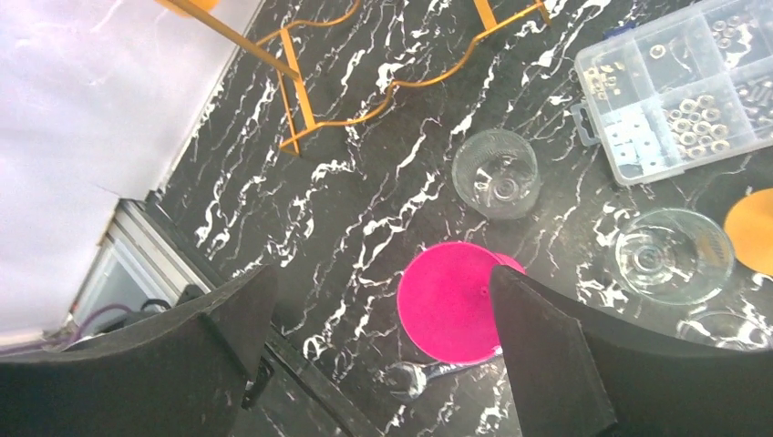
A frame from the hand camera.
Compared with the jaws, is the wrench on the left or the right?
(1) left
(2) right
(2) right
How far ahead of the fingertips, along the approach axis, is the wrench?
(1) 13.1 centimeters
(2) 7.0 centimeters
(2) 7.0 centimeters
